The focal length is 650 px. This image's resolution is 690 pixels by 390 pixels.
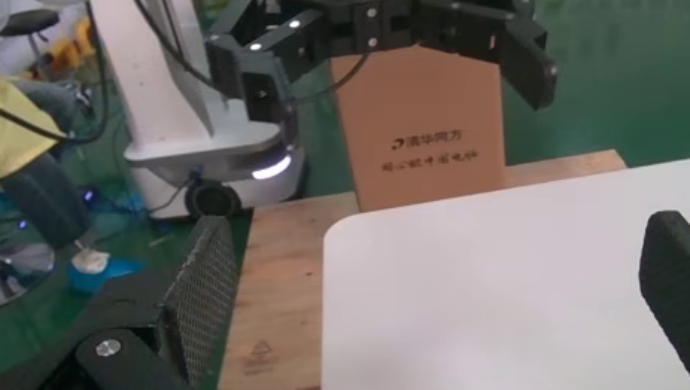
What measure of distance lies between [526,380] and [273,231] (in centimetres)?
151.4

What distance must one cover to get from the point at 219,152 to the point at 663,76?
164.0 centimetres

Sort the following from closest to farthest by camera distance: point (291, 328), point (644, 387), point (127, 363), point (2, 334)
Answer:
point (127, 363)
point (644, 387)
point (291, 328)
point (2, 334)

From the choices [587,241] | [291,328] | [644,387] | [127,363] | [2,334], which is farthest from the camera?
[2,334]

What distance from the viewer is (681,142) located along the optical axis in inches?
77.70

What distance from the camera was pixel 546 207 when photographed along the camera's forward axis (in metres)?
0.769

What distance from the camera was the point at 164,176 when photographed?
2.209 meters

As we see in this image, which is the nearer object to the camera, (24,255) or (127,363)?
(127,363)

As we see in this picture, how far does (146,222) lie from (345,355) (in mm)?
1967

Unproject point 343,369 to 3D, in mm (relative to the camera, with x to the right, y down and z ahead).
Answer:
(0, 158, 589)

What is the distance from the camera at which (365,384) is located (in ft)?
1.874

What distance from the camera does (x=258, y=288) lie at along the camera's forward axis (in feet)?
5.860

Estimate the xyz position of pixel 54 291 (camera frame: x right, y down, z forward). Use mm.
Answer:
(-965, 322, 2255)

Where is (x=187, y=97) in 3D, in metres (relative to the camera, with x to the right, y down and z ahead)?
(-0.467, -0.291, 1.991)

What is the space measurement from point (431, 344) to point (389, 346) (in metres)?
0.039

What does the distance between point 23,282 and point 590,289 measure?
2122 mm

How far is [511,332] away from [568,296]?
3.10 inches

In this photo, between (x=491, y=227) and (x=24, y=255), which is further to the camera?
(x=24, y=255)

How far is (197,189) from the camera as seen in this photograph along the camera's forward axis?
221.3 cm

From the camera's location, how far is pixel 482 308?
0.634m

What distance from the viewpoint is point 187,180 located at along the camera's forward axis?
224.4 centimetres

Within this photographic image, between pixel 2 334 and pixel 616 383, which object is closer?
pixel 616 383

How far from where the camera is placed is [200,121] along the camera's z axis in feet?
6.682
